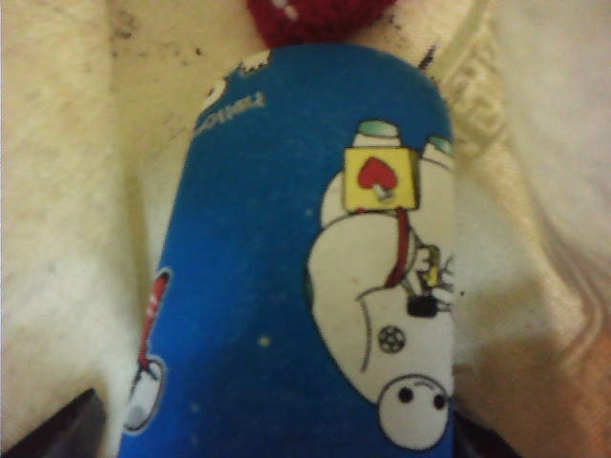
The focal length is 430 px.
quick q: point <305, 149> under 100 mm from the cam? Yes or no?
Yes.
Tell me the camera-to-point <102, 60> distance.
Roughly 123 mm.
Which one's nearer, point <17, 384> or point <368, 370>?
Point <368, 370> is the nearer one.
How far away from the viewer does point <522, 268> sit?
Estimated at 100 mm.
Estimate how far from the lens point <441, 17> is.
I'd say 118 mm.
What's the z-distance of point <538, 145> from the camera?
I'd estimate 107 mm.
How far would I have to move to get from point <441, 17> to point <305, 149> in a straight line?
Just about 65 mm.
